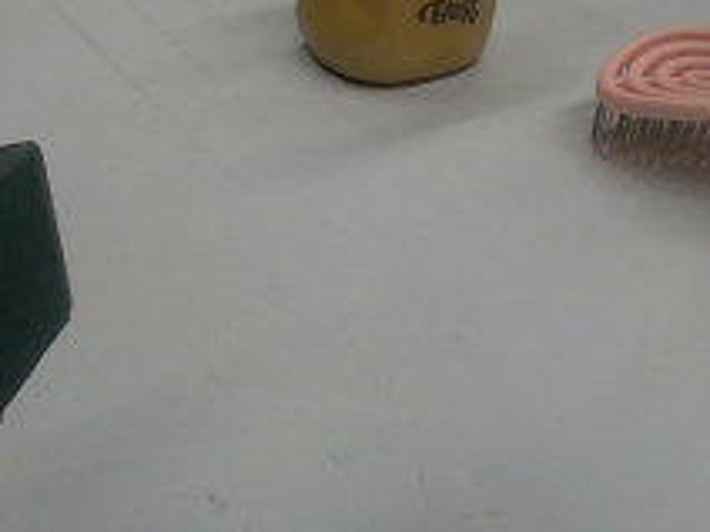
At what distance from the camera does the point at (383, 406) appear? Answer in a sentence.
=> The point at (383, 406) sits about 171mm away.
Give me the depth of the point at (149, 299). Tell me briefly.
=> Around 191mm.
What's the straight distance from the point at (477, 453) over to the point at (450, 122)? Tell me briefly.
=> Estimated: 149mm.
